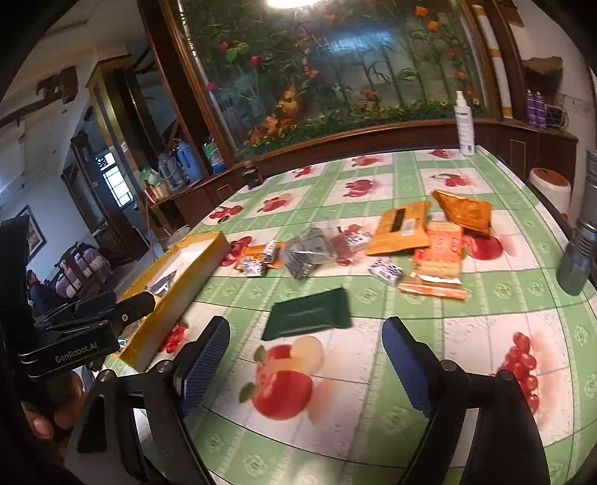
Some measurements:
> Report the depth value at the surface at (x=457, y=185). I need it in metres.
0.348 metres
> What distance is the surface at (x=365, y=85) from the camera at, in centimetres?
100.7 centimetres
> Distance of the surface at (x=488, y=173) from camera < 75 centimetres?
yes
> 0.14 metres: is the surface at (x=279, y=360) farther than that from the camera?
yes
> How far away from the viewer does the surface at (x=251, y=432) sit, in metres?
0.152 metres
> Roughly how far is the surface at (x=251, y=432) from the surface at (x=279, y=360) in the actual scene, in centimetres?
7.9 centimetres
